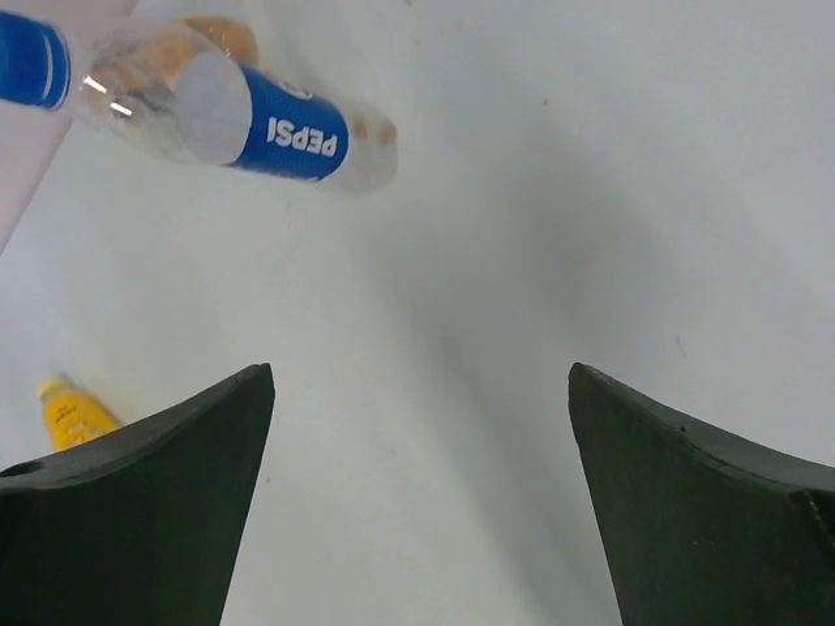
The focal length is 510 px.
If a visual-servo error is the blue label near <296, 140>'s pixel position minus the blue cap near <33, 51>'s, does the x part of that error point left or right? right
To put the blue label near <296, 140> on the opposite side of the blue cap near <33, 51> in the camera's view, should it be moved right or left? left
